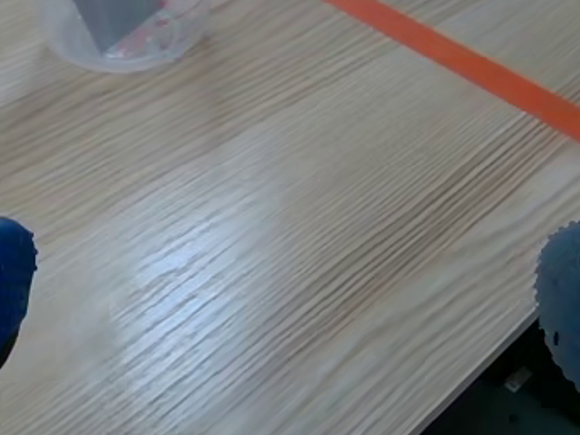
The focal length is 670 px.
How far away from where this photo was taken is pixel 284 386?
0.635 ft

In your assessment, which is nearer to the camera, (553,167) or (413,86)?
(553,167)

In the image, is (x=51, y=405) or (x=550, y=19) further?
(x=550, y=19)

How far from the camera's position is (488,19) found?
33.6 centimetres

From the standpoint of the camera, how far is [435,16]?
0.335 metres

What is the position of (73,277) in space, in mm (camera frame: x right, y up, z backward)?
(-72, -20, -214)

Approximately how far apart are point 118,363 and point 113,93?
0.132 m

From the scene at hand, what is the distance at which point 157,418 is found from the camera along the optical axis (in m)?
0.183

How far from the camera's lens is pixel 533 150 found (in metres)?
0.273

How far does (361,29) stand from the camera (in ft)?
1.062

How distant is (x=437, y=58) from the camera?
0.312 metres

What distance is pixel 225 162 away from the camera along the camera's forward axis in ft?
0.841

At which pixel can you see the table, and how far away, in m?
[235,248], 0.228 m

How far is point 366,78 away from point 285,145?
0.189 ft

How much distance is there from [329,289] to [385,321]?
21mm

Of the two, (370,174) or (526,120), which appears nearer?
(370,174)

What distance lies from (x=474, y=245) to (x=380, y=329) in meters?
0.051

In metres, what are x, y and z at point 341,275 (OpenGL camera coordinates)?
(0.017, -0.020, -0.224)
